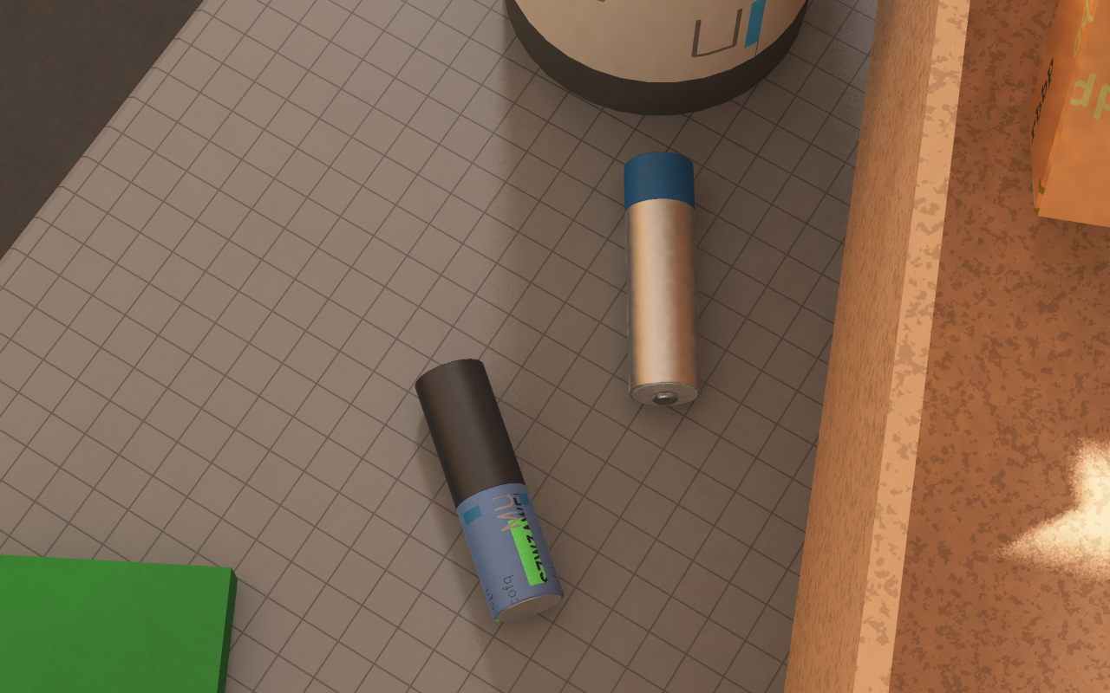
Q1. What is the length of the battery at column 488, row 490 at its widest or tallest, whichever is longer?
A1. 5.2 centimeters

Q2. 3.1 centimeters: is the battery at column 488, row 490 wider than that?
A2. No

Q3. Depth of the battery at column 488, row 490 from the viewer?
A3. 39.7 centimeters

